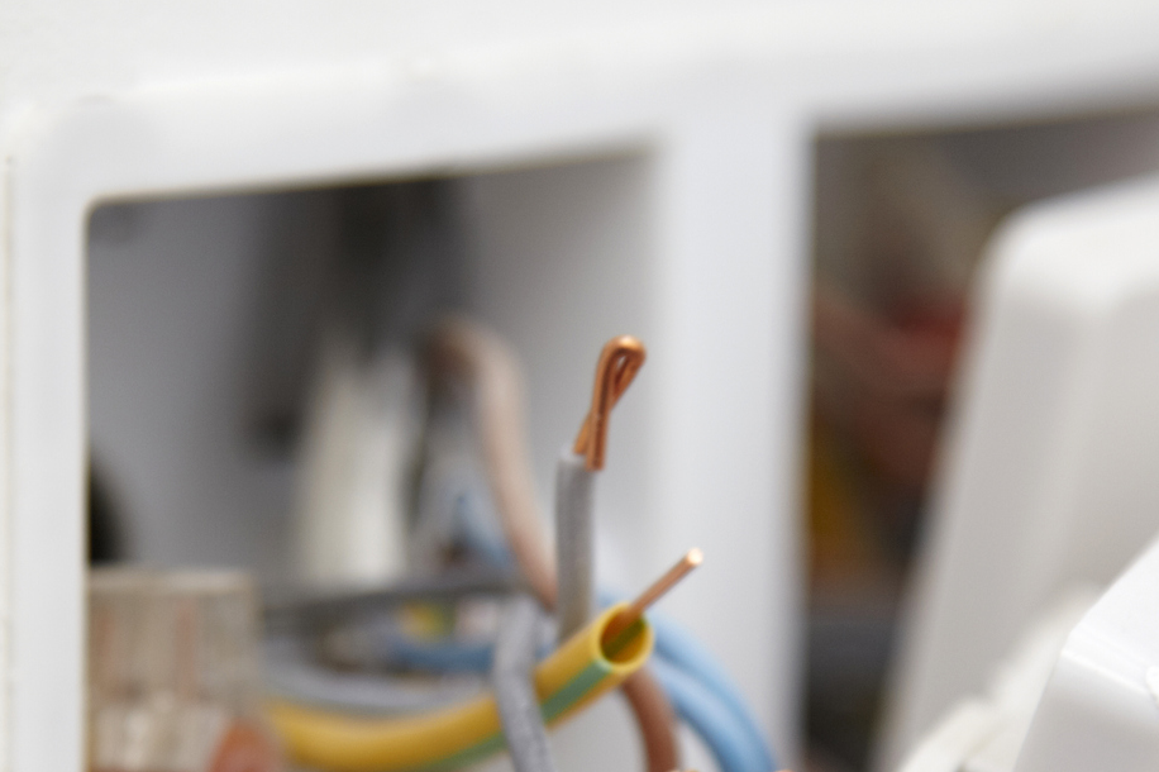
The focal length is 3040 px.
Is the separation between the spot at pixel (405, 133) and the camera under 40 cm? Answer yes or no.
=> yes
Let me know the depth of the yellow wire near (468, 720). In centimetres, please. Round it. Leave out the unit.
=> 18
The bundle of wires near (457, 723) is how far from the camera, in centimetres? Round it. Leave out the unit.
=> 19
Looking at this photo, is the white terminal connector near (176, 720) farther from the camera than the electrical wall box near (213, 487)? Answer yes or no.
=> no
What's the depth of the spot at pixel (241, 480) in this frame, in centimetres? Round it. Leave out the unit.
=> 23
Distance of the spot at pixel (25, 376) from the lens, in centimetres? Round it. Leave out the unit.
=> 17
